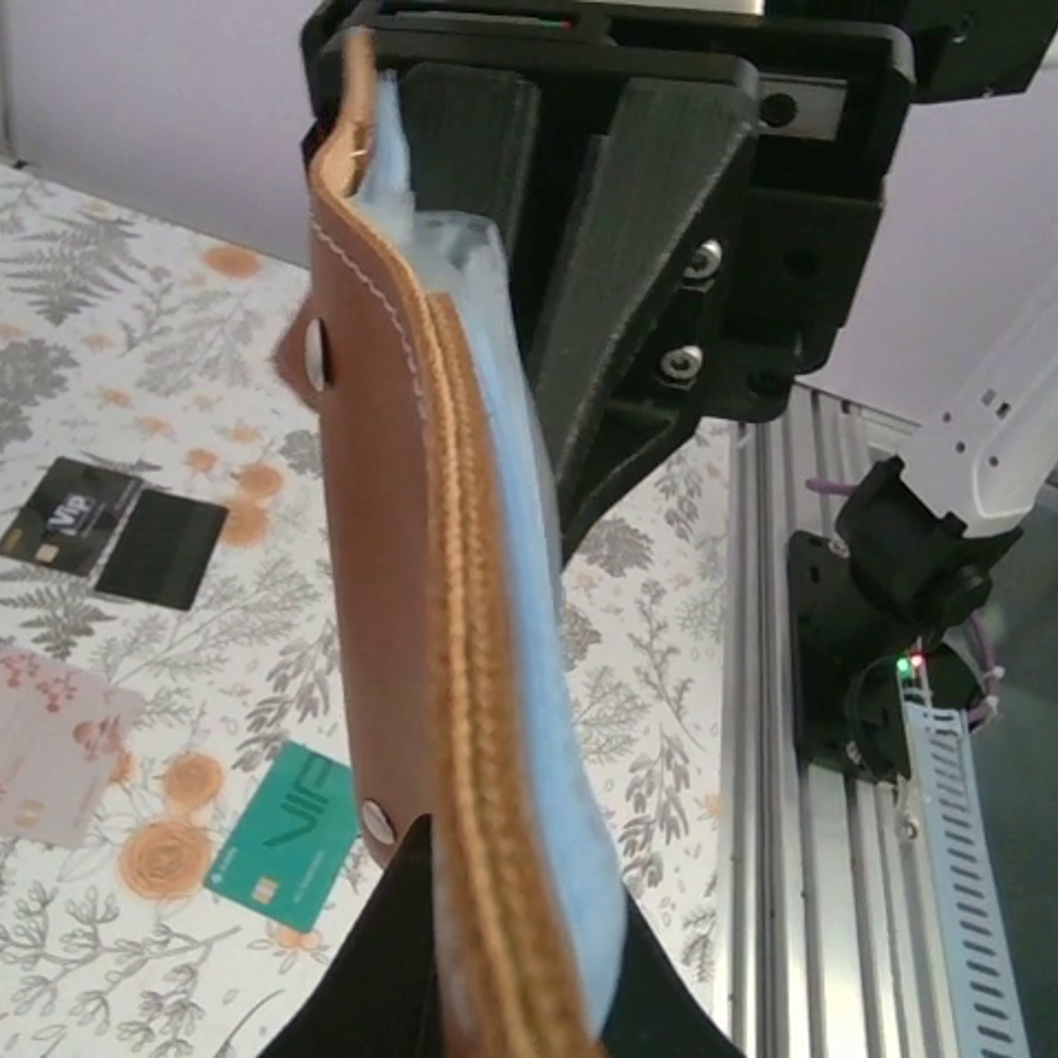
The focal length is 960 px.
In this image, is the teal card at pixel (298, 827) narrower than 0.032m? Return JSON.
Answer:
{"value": false}
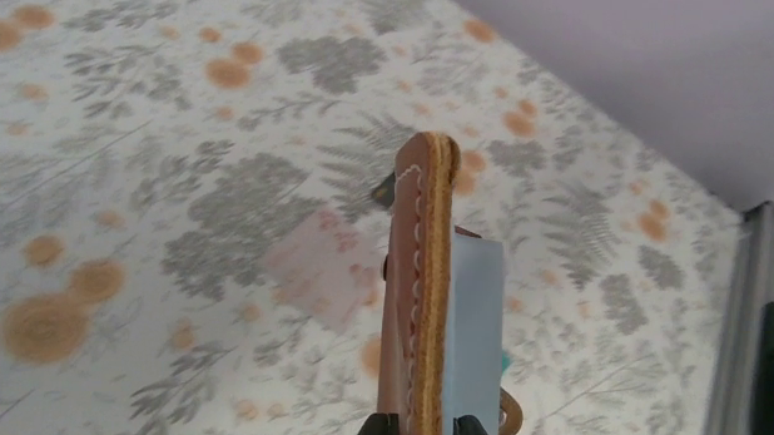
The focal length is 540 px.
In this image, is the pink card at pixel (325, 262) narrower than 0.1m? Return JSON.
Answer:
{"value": true}
